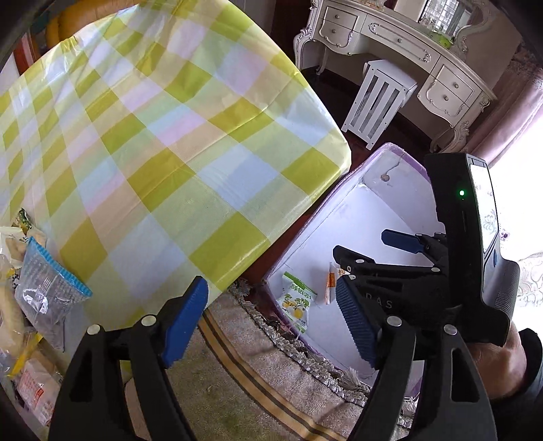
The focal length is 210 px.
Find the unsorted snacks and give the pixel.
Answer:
(26, 299)

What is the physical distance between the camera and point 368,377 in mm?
238

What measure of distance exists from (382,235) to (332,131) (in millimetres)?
138

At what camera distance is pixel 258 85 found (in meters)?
0.22

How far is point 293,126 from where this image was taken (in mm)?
227

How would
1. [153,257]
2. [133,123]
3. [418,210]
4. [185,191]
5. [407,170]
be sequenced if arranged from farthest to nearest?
1. [418,210]
2. [407,170]
3. [133,123]
4. [185,191]
5. [153,257]

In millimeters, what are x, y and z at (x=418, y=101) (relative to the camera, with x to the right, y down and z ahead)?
(1099, -938, 1079)

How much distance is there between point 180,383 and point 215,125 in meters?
0.25

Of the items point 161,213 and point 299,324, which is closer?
point 161,213

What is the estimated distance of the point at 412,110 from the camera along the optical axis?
1.18 metres

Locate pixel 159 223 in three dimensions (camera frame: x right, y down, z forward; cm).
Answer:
(-9.7, -0.2, 16.2)

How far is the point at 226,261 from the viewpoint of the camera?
15.9cm

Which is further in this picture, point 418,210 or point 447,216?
point 418,210

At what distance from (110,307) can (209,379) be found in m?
0.10

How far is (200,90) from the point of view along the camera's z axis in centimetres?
22.6

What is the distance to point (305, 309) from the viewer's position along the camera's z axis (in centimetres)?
25.1

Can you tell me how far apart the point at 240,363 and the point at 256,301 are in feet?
0.23

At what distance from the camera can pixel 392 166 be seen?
31.8 centimetres

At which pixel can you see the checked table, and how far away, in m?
(163, 142), 0.196 m
